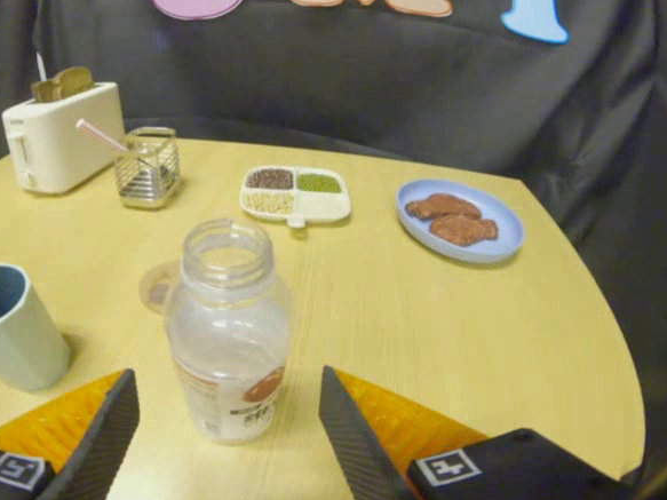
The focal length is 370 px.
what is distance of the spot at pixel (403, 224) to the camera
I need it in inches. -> That's 20.0 in.
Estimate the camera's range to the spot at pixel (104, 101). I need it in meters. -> That's 0.518 m.
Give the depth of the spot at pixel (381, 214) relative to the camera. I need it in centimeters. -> About 52.6 cm.
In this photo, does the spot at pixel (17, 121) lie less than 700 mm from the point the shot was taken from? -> Yes.
